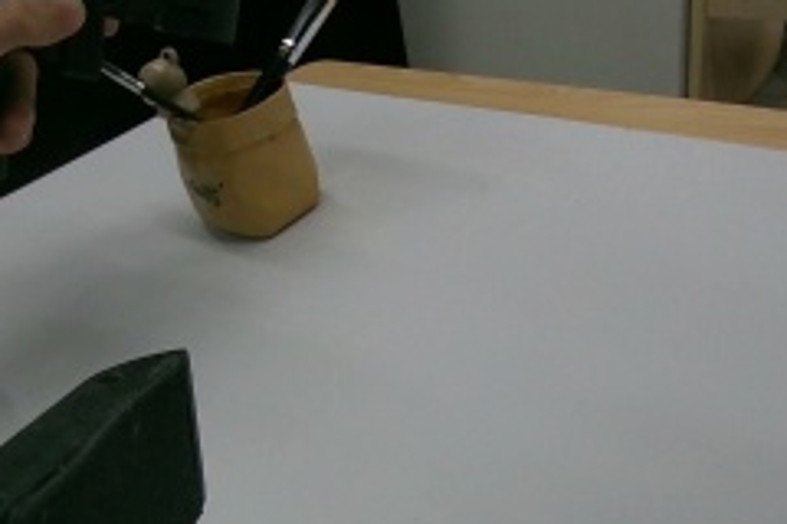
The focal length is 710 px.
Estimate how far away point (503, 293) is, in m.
0.349
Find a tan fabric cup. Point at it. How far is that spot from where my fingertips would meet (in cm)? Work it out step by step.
Where the fingertips would meet: pixel (507, 388), depth: about 11.2 cm
Tan fabric cup: pixel (247, 162), depth: about 40.0 cm
Forward = object depth - fingertip depth = 40.0 - 11.2 = 28.8 cm
Right of the fingertips: about -12.3 cm
Down from the fingertips: about -10.6 cm
Total distance = sqrt(forward^2 + right^2 + down^2) = sqrt(28.8^2 + (-12.3)^2 + (-10.6)^2) = 33.1 cm
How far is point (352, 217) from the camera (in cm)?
43.2
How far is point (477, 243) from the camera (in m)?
0.387
